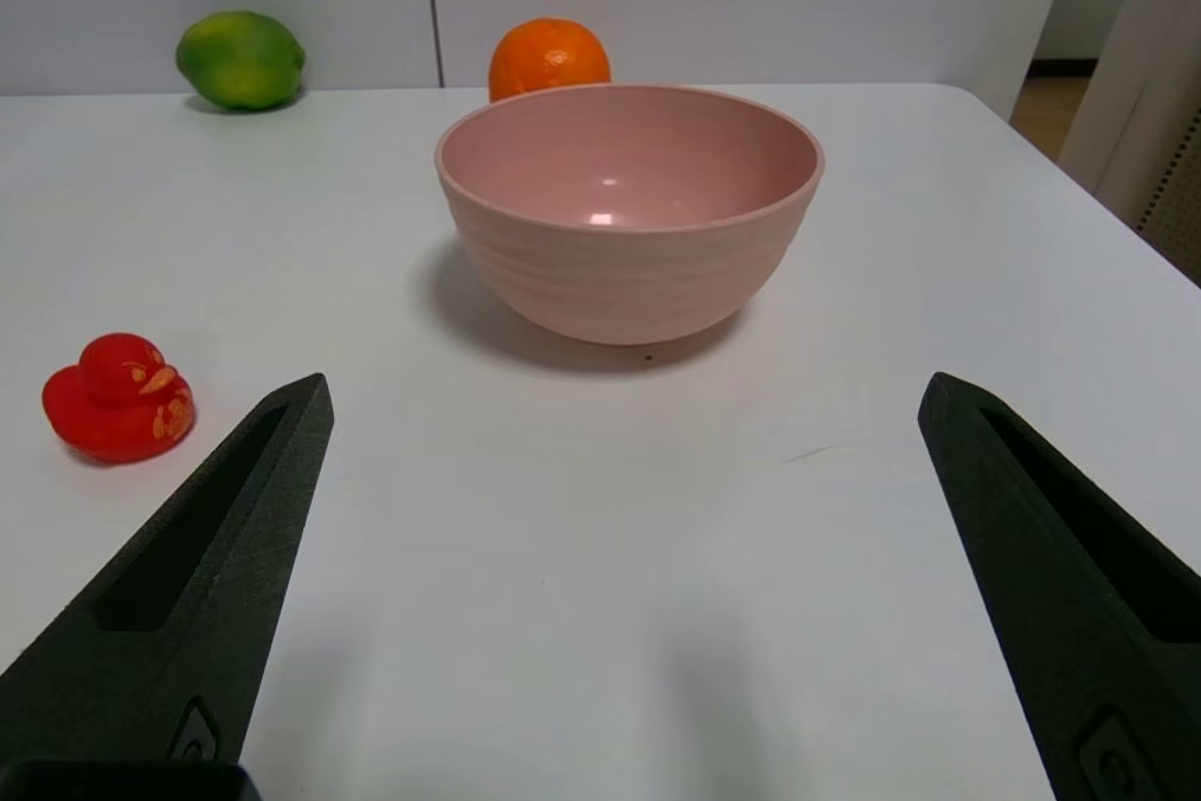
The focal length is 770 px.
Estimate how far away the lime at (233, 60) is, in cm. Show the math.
Physical size ~ 8.7 cm
Opposite edges: (177, 60), (304, 60)
Apparent size = 304 - 177 = 127 px
Distance = focal length * physical size / apparent size = 770 * 8.7 / 127 = 52.7 cm
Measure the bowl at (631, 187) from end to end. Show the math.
Physical size ~ 12.7 cm
Opposite edges: (451, 214), (803, 214)
Apparent size = 803 - 451 = 352 px
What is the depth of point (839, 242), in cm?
39.6
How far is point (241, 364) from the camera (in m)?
0.325
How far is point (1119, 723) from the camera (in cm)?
7.2
